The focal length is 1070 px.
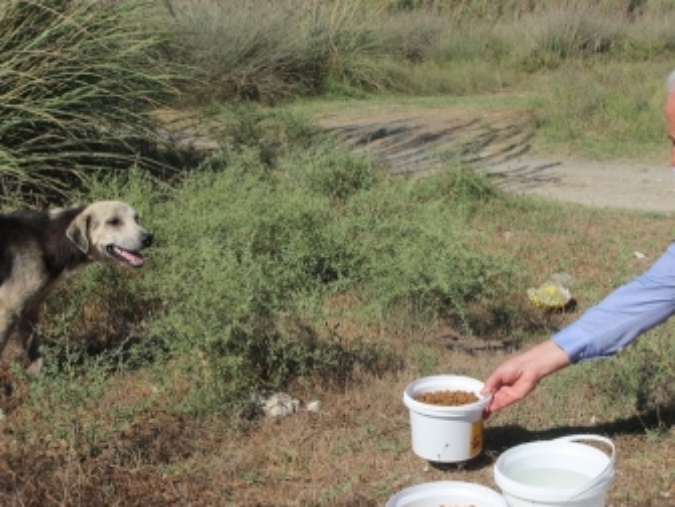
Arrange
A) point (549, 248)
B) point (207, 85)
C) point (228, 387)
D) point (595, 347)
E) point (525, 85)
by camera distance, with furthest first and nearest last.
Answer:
point (525, 85), point (207, 85), point (549, 248), point (228, 387), point (595, 347)

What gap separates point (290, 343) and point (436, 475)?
1.10m

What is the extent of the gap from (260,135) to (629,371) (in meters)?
5.30

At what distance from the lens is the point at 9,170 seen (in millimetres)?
6335

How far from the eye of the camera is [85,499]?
3627mm

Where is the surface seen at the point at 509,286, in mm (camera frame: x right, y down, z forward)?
(935, 180, 5765)

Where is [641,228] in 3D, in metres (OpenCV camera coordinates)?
(2.25, -0.19, 7.75)

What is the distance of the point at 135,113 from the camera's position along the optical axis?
743 centimetres

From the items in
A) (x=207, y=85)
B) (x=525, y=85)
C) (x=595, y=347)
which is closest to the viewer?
(x=595, y=347)

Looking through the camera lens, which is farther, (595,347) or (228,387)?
(228,387)

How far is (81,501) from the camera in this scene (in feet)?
11.8

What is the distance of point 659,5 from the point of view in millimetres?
21562

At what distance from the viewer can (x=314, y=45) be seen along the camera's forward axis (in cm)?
1498

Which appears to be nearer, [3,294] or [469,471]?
[469,471]

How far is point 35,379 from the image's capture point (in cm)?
426

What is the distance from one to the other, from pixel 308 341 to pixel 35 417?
120 cm

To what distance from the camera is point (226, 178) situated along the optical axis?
22.9ft

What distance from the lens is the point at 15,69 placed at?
680 cm

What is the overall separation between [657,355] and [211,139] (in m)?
5.34

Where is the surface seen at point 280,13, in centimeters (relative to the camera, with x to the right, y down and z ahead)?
(-77, -326, 1468)

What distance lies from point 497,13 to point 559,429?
18.6 m

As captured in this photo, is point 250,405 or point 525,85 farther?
point 525,85

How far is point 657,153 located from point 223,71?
5.45 metres
